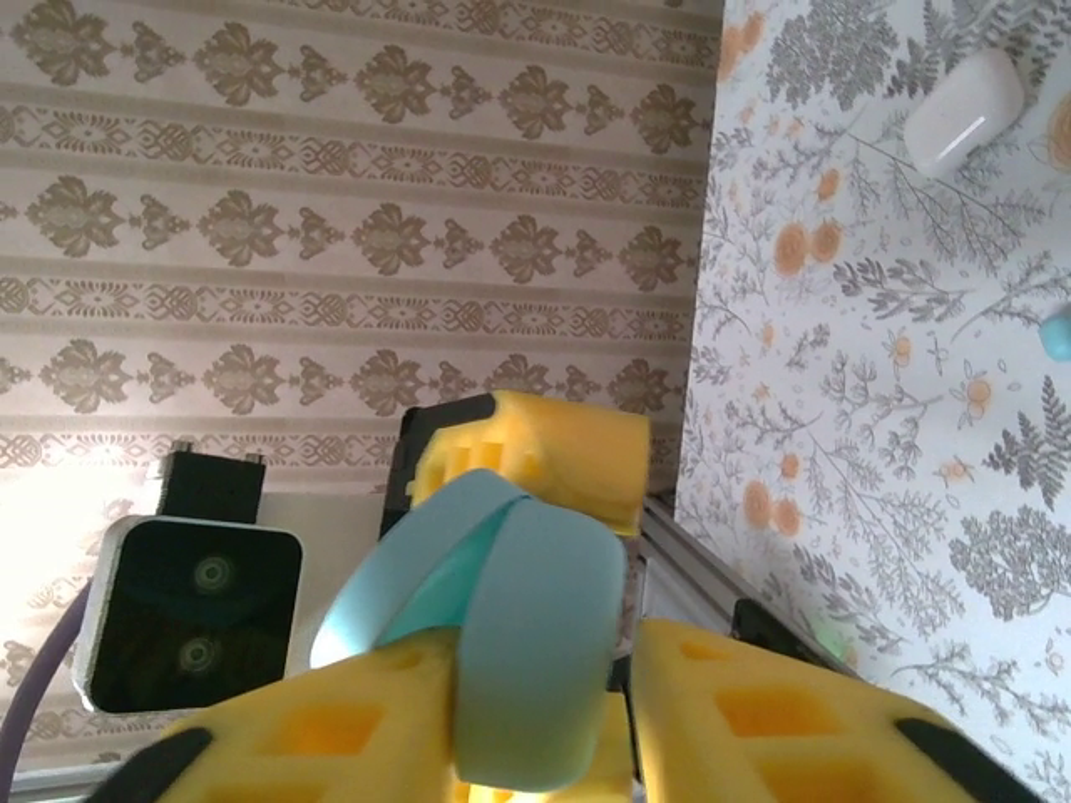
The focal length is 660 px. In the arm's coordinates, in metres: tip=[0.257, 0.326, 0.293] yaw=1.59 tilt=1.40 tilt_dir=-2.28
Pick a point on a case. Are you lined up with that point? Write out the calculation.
Case: at (527, 636)
Spot straight below the gripper: (548, 649)
Offset right in the picture ≈ 0.013 m, after correcting for the viewing angle (in raw pixels, the point is left of the landing spot)
Offset up in the picture ≈ 0.003 m
Picture right, in the arm's axes = (cos(yaw), sin(yaw)) = (cos(1.59), sin(1.59)) = (-0.019, 1.000)
Picture up, in the arm's axes = (-sin(yaw), cos(yaw)) = (-1.000, -0.019)
Move = offset right × picture right + offset up × picture up = 0.013 × (-0.019, 1.000) + 0.003 × (-1.000, -0.019) = (-0.003, 0.013) m
Target = tip + move = (0.257, 0.326) + (-0.003, 0.013) = (0.254, 0.339) m
Distance to move = √((-0.003)² + 0.013²) = 0.013 m
Lined up (within 0.02 m)? 0.013 < 0.02, so yes
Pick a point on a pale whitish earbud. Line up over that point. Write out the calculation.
Pale whitish earbud: at (966, 107)
Spot straight below the gripper: (548, 649)
Offset right in the picture ≈ -0.119 m, after correcting for the viewing angle (in raw pixels, the point is right of the landing spot)
Offset up in the picture ≈ 0.235 m
Picture right, in the arm's axes = (cos(yaw), sin(yaw)) = (cos(1.59), sin(1.59)) = (-0.019, 1.000)
Picture up, in the arm's axes = (-sin(yaw), cos(yaw)) = (-1.000, -0.019)
Move = offset right × picture right + offset up × picture up = -0.119 × (-0.019, 1.000) + 0.235 × (-1.000, -0.019) = (-0.233, -0.123) m
Target = tip + move = (0.257, 0.326) + (-0.233, -0.123) = (0.024, 0.203) m
Distance to move = √((-0.233)² + (-0.123)²) = 0.263 m
Already lined up (within 0.02 m)? 0.263 ≥ 0.02, so no
